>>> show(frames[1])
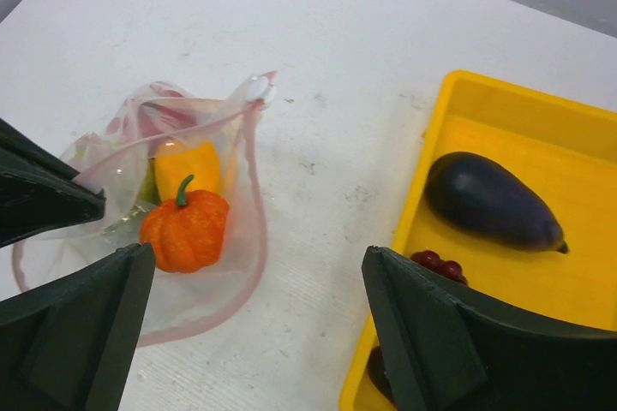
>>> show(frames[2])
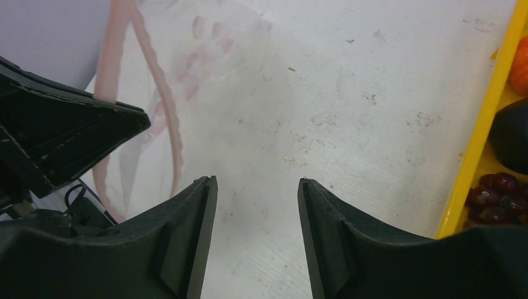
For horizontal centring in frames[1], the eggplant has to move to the left.
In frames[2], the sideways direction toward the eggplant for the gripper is right.
